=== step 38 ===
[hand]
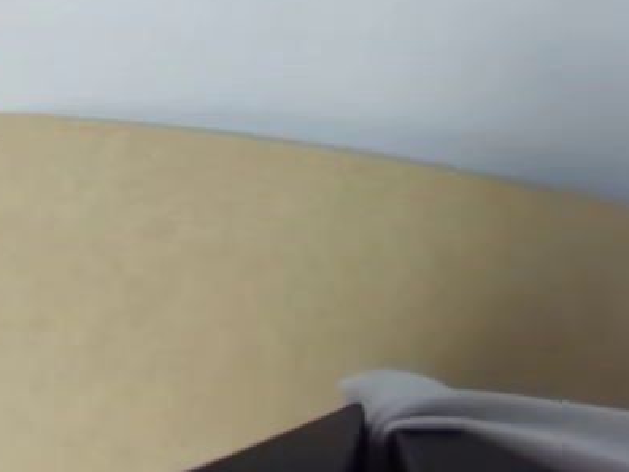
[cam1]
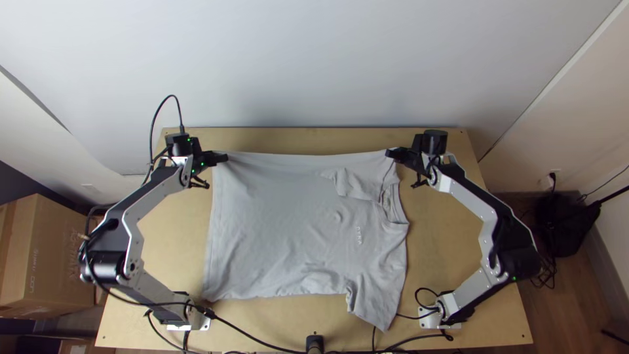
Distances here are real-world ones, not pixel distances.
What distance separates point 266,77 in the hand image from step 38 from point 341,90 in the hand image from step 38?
4.3 centimeters
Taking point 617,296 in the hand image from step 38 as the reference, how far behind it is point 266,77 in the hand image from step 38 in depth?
4.6 centimeters
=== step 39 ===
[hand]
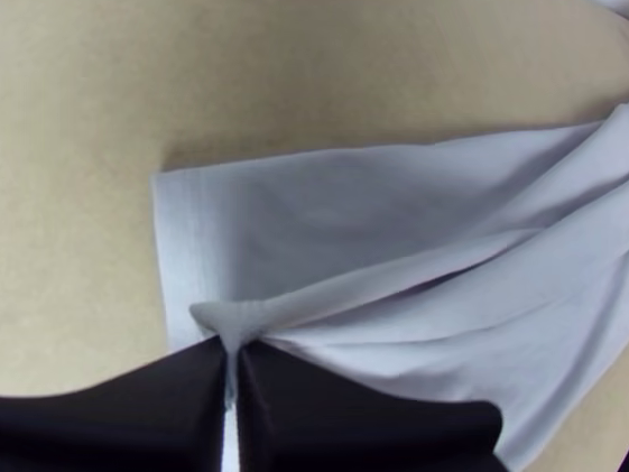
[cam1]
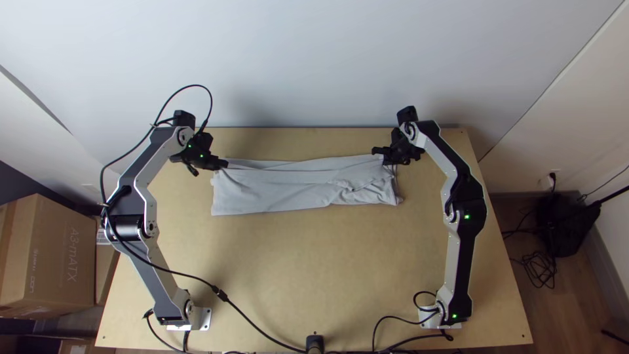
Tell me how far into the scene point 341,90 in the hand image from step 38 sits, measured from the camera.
29.8 centimeters
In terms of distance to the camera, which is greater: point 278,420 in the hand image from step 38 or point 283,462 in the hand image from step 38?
point 278,420 in the hand image from step 38
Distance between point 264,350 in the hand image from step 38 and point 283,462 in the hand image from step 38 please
15.8 centimeters
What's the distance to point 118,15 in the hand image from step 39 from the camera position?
15.5 centimeters
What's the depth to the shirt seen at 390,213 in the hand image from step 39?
17.5 centimeters
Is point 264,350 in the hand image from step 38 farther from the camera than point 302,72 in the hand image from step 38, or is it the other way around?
point 302,72 in the hand image from step 38
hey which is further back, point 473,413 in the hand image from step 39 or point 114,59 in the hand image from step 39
point 114,59 in the hand image from step 39
